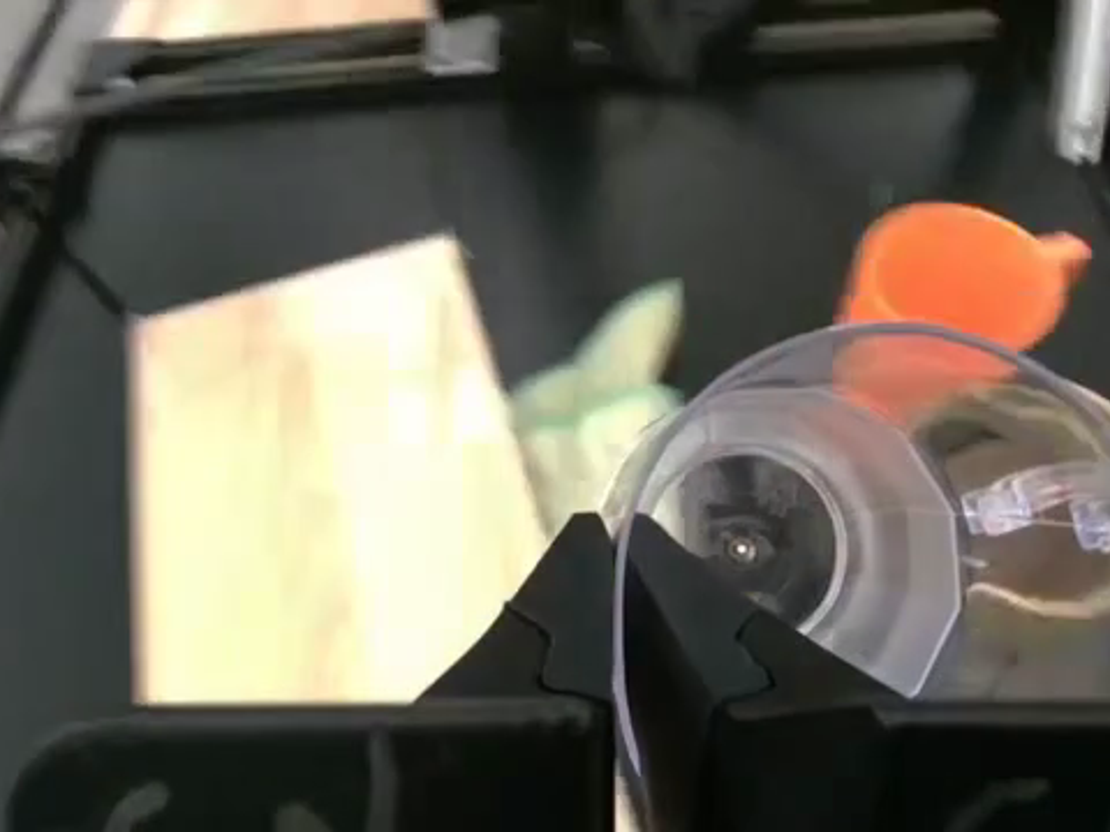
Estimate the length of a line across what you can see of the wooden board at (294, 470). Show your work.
Actual span ≈ 21.0 cm
Edges: (136, 472), (522, 469)
Span in pixels = √((522 − 136)² + (472 − 469)²) = 386 px
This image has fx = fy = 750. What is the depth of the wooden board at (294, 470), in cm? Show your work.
Distance = focal length × actual span / span in pixels = 750 × 21.0 / 386 = 40.8 cm
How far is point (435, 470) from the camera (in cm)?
38.5
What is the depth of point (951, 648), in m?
0.132
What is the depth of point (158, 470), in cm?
40.1
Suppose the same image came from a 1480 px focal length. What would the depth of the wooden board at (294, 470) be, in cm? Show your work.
Distance = focal length × actual span / span in pixels = 1480 × 21.0 / 386 = 80.5 cm
